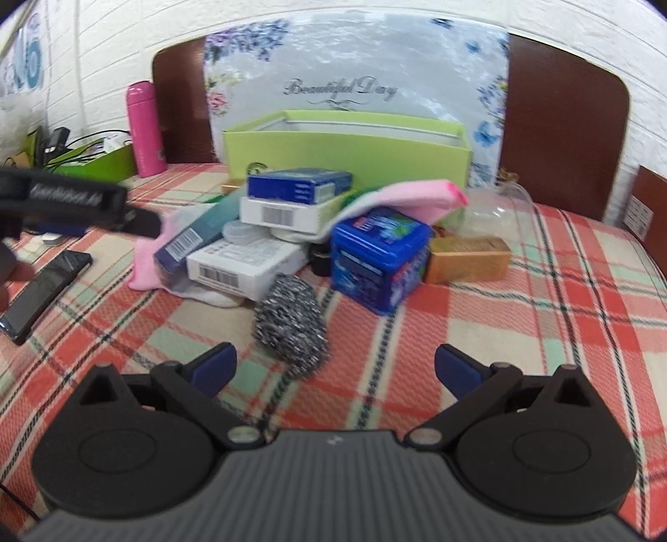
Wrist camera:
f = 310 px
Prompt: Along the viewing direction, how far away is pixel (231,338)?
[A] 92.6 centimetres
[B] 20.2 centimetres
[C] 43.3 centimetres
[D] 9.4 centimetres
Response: [B]

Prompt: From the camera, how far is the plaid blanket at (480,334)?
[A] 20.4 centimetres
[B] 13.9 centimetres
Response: [A]

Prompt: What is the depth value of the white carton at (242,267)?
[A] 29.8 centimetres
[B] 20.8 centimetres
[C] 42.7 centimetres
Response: [B]

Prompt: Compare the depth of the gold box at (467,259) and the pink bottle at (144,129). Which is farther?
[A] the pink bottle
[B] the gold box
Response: [A]

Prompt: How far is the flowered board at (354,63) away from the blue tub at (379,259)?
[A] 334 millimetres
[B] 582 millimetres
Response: [A]

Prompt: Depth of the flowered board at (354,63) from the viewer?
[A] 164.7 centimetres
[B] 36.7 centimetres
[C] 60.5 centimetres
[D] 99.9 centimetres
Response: [B]

